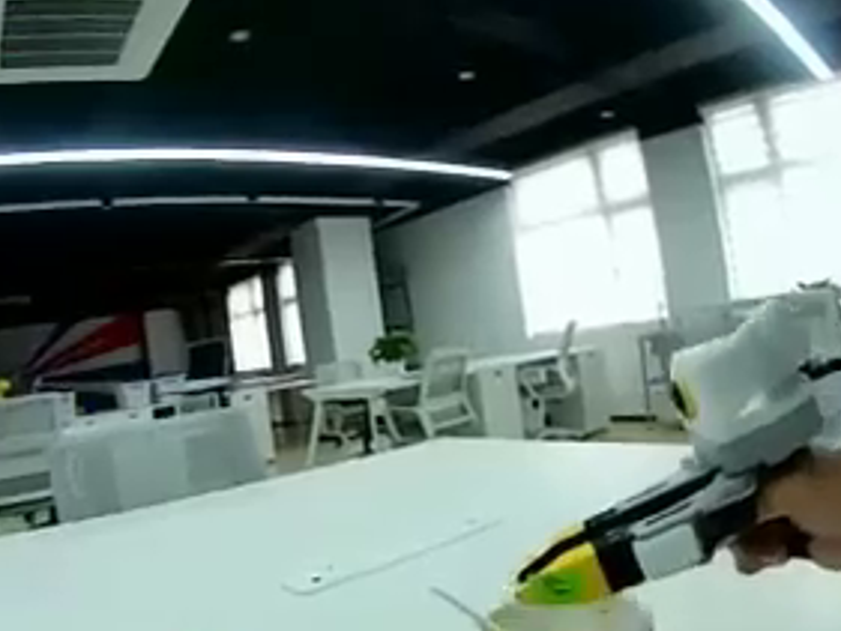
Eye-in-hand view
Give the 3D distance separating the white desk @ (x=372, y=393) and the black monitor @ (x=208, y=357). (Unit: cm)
124.8
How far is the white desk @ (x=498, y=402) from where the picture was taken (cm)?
453.7
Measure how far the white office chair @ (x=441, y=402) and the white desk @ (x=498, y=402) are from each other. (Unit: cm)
52.3
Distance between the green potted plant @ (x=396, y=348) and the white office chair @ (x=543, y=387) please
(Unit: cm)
124.7
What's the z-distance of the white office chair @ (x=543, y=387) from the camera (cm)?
485.8
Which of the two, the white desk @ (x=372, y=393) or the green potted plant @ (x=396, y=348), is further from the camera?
green potted plant
